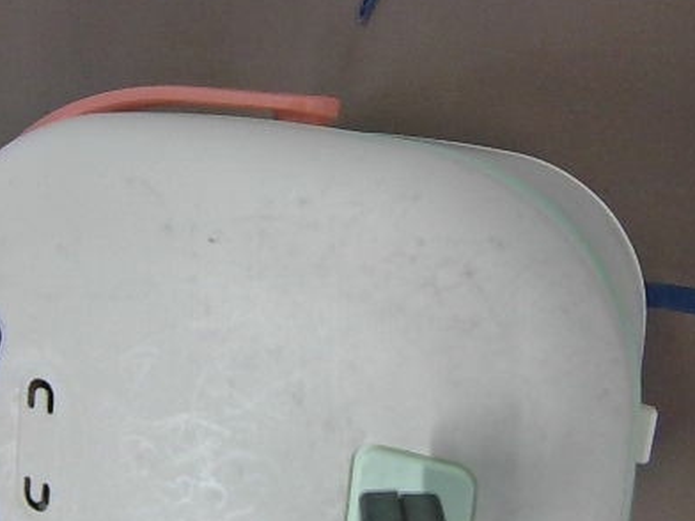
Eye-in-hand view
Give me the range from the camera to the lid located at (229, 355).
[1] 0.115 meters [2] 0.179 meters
[2] 0.179 meters
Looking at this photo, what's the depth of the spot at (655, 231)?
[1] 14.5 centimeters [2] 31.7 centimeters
[2] 31.7 centimeters
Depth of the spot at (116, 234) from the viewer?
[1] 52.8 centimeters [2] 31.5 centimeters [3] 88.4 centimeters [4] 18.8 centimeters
[4] 18.8 centimeters
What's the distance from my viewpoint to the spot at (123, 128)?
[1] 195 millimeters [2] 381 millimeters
[1] 195 millimeters
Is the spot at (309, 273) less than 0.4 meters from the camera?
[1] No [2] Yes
[2] Yes
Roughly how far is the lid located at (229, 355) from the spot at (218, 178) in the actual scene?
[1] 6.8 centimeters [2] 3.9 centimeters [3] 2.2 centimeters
[2] 3.9 centimeters
